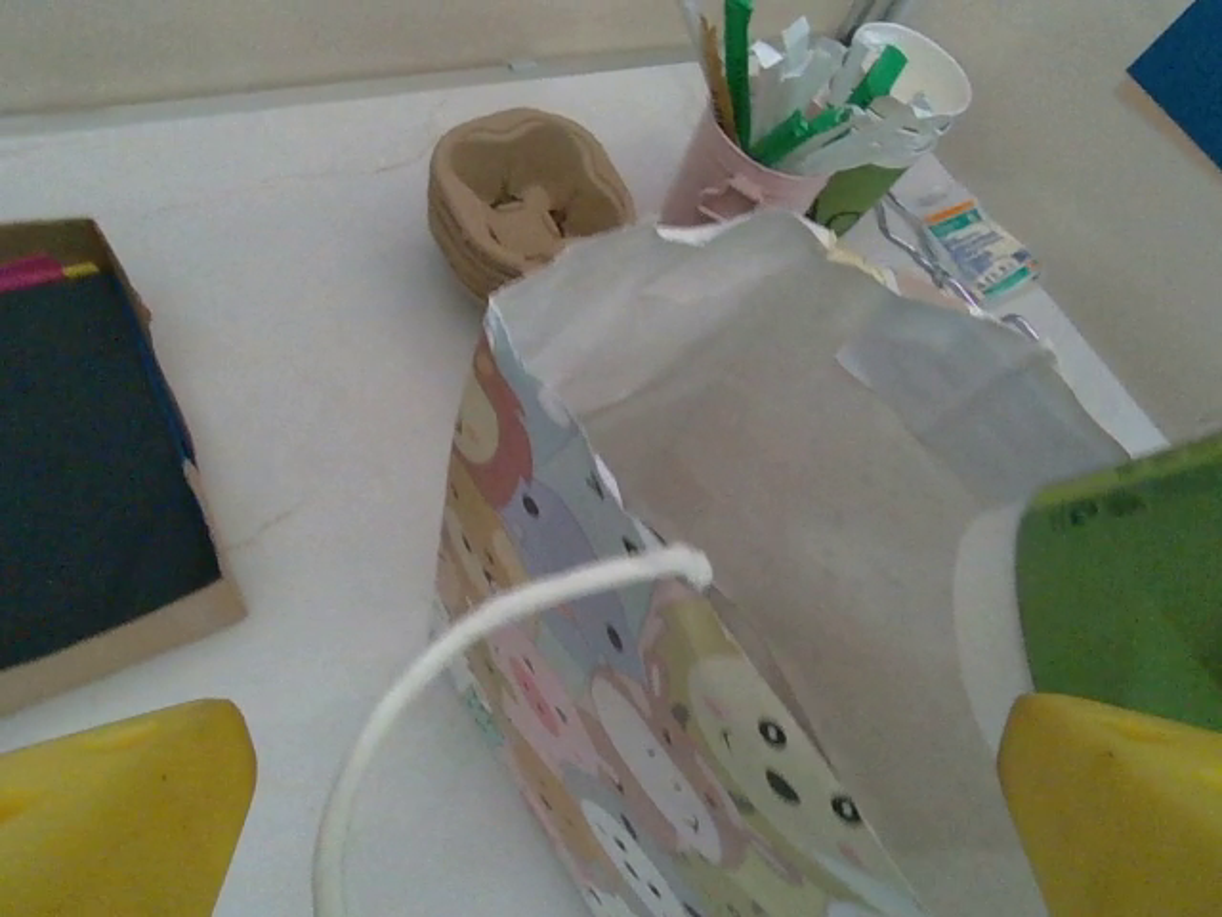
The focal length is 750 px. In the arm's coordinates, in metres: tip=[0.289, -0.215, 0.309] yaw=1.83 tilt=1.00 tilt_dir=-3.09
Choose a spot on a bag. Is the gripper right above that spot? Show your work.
Bag: pixel (757, 749)
Going straight down, the gripper lands at: (431, 847)
Gap right in the picture ≈ 0.037 m
Gap up in the picture ≈ 0.006 m
Picture right, in the arm's axes = (cos(yaw), sin(yaw)) = (cos(1.83), sin(1.83)) = (-0.256, 0.967)
Picture up, in the arm's axes = (-sin(yaw), cos(yaw)) = (-0.967, -0.256)
Move = gap right · picture right + gap up · picture up = 0.037 · (-0.256, 0.967) + 0.006 · (-0.967, -0.256) = (-0.015, 0.034) m
Target = tip + move = (0.289, -0.215) + (-0.015, 0.034) = (0.274, -0.181) m
Length of the move = √((-0.015)² + 0.034²) = 0.037 m
Lined up (within 0.02 m)? 0.037 ≥ 0.02, so no
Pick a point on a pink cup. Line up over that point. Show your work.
Pink cup: pixel (718, 186)
Going straight down, the gripper lands at: (431, 847)
Gap right in the picture ≈ 0.126 m
Gap up in the picture ≈ 0.361 m
Picture right, in the arm's axes = (cos(yaw), sin(yaw)) = (cos(1.83), sin(1.83)) = (-0.256, 0.967)
Picture up, in the arm's axes = (-sin(yaw), cos(yaw)) = (-0.967, -0.256)
Move = gap right · picture right + gap up · picture up = 0.126 · (-0.256, 0.967) + 0.361 · (-0.967, -0.256) = (-0.381, 0.029) m
Target = tip + move = (0.289, -0.215) + (-0.381, 0.029) = (-0.092, -0.186) m
Length of the move = √((-0.381)² + 0.029²) = 0.382 m
Lined up already (within 0.02 m)? 0.382 ≥ 0.02, so no
